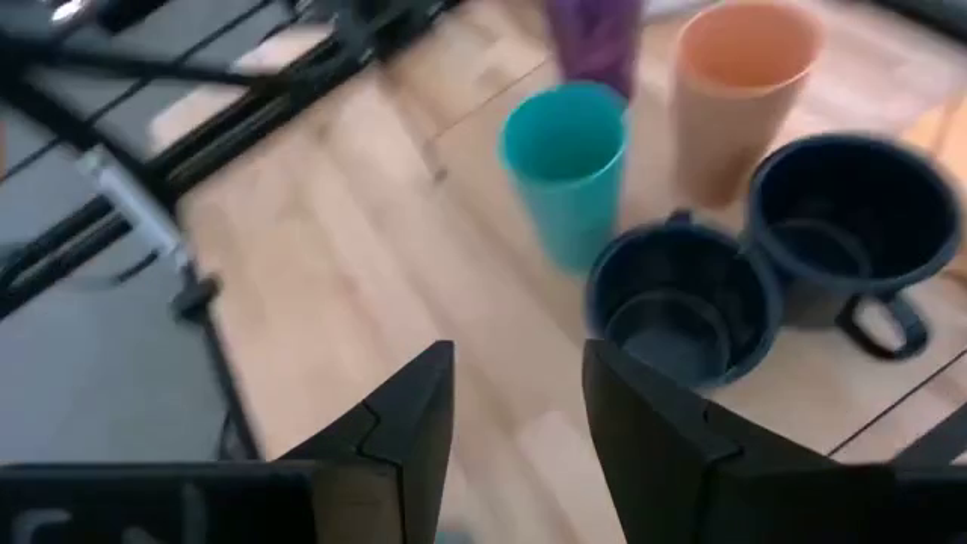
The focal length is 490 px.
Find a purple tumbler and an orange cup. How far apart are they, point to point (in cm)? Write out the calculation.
Purple tumbler: pixel (594, 37), depth ~ 36.1 cm
Orange cup: pixel (744, 76), depth ~ 32.7 cm
Difference across the image ~ 10.3 cm
Depth difference = 36.1 - 32.7 = 3.4 cm
Total distance = sqrt(difference across the image**2 + depth difference**2) = sqrt(10.3**2 + 3.4**2) = 10.8 cm
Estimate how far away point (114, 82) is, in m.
0.508
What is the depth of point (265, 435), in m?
0.450
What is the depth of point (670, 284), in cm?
34.7
